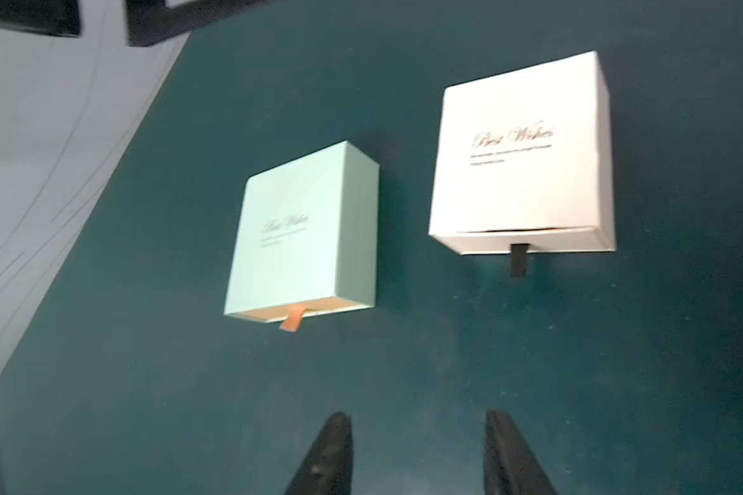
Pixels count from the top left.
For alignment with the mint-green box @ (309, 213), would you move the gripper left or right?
Going by the photo, left.
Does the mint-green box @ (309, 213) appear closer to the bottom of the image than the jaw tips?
No.
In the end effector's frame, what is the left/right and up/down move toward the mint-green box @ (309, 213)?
It's 5.8 centimeters to the left and 3.7 centimeters down.
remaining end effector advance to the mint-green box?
16.9 centimeters.
